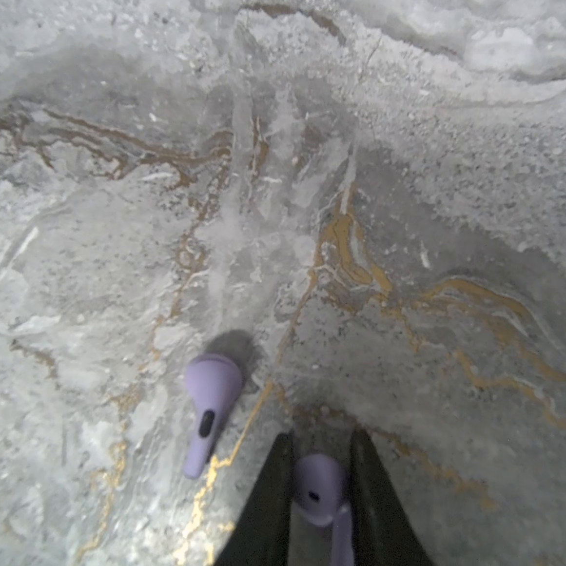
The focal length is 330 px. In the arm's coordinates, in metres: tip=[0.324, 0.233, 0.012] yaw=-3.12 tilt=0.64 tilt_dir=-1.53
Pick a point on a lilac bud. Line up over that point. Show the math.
Lilac bud: at (321, 486)
Where the gripper would land: (327, 453)
Error right in the image ≈ -0.001 m
Error up in the image ≈ -0.005 m
Image right, in the arm's axes = (cos(yaw), sin(yaw)) = (cos(-3.12), sin(-3.12)) = (-1.000, -0.022)
Image up, in the arm's axes = (-sin(yaw), cos(yaw)) = (0.022, -1.000)
Move = error right · image right + error up · image up = -0.001 · (-1.000, -0.022) + (-0.005) · (0.022, -1.000) = (0.001, 0.005) m
Goal = tip + move = (0.324, 0.233) + (0.001, 0.005) = (0.325, 0.238) m
Length of the move = √(0.001² + 0.005²) = 0.005 m
Lined up before the move (within 0.02 m)? 0.005 < 0.02, so yes
